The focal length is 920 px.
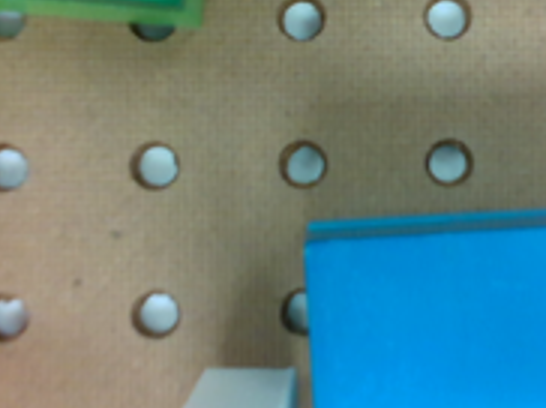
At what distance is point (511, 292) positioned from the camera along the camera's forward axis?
5.05 inches

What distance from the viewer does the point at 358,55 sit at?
0.514ft

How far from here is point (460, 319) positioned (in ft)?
0.422

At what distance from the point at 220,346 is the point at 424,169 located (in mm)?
46

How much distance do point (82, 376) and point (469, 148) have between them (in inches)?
3.02

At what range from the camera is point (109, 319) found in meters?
0.161

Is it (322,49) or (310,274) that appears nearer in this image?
(310,274)

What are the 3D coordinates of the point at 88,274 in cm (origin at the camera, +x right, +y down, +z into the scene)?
(-3.1, 1.2, 16.0)

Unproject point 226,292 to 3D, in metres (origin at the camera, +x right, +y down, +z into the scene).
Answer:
(-0.008, 0.015, 0.160)

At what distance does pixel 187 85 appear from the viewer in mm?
158

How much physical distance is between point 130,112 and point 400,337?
0.062 meters

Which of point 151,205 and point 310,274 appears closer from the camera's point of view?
point 310,274

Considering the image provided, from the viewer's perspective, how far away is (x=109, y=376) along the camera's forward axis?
16.1cm

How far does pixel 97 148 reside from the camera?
159 mm

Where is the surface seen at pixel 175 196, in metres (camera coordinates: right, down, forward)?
(-0.017, -0.001, 0.159)

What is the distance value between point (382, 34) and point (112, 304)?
0.065 meters

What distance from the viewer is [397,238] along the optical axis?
129 millimetres

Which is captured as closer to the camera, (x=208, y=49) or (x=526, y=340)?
(x=526, y=340)

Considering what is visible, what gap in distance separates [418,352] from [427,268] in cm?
1.2

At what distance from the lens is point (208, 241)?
0.523ft

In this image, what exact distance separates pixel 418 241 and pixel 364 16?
0.047m
